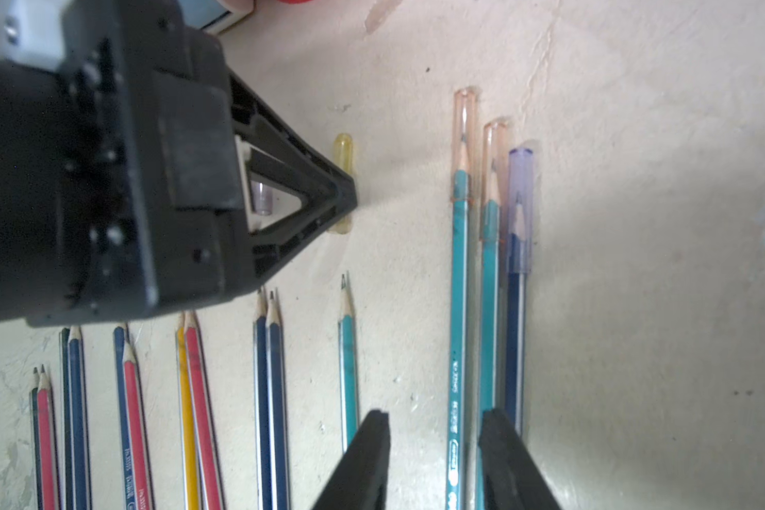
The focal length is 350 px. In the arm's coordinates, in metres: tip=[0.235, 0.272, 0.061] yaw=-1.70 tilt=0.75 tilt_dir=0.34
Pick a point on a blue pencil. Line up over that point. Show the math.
Blue pencil: at (516, 306)
Spot straight below the gripper: (482, 399)
Gap right in the picture ≈ 0.014 m
Gap up in the picture ≈ 0.033 m
Picture right, in the arm's axes = (cos(yaw), sin(yaw)) = (cos(-1.70), sin(-1.70)) = (-0.129, -0.992)
Picture up, in the arm's axes = (-sin(yaw), cos(yaw)) = (0.992, -0.129)
Move = gap right × picture right + gap up × picture up = 0.014 × (-0.129, -0.992) + 0.033 × (0.992, -0.129) = (0.031, -0.018) m
New position = tip + move = (0.235, 0.272) + (0.031, -0.018) = (0.266, 0.254) m
Length of the move = √(0.031² + (-0.018)²) = 0.036 m
Already lined up (within 0.02 m)? 0.036 ≥ 0.02, so no
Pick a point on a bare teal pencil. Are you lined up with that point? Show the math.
Bare teal pencil: at (348, 359)
Spot straight below the gripper: (482, 399)
Gap right in the picture ≈ -0.064 m
Gap up in the picture ≈ 0.011 m
Picture right, in the arm's axes = (cos(yaw), sin(yaw)) = (cos(-1.70), sin(-1.70)) = (-0.129, -0.992)
Picture up, in the arm's axes = (-sin(yaw), cos(yaw)) = (0.992, -0.129)
Move = gap right × picture right + gap up × picture up = -0.064 × (-0.129, -0.992) + 0.011 × (0.992, -0.129) = (0.019, 0.062) m
New position = tip + move = (0.235, 0.272) + (0.019, 0.062) = (0.254, 0.334) m
Length of the move = √(0.019² + 0.062²) = 0.065 m
Lined up (within 0.02 m)? 0.065 ≥ 0.02, so no
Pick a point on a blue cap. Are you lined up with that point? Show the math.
Blue cap: at (518, 199)
Spot straight below the gripper: (482, 399)
Gap right in the picture ≈ 0.017 m
Gap up in the picture ≈ 0.073 m
Picture right, in the arm's axes = (cos(yaw), sin(yaw)) = (cos(-1.70), sin(-1.70)) = (-0.129, -0.992)
Picture up, in the arm's axes = (-sin(yaw), cos(yaw)) = (0.992, -0.129)
Move = gap right × picture right + gap up × picture up = 0.017 × (-0.129, -0.992) + 0.073 × (0.992, -0.129) = (0.070, -0.026) m
New position = tip + move = (0.235, 0.272) + (0.070, -0.026) = (0.305, 0.246) m
Length of the move = √(0.070² + (-0.026)²) = 0.075 m
Lined up (within 0.02 m)? 0.075 ≥ 0.02, so no
